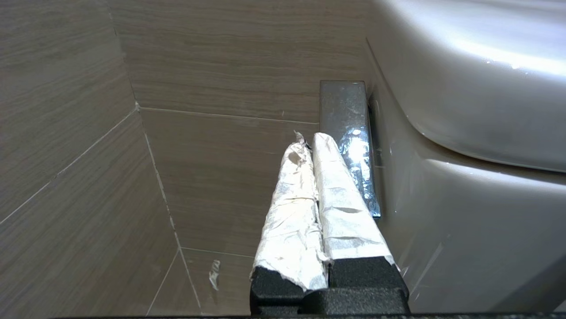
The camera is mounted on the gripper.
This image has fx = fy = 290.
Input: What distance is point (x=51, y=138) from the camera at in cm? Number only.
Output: 31.2
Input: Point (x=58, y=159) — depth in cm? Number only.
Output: 32.3
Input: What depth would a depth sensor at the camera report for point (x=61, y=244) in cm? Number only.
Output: 34.2
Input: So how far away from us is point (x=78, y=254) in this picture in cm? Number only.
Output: 37.0
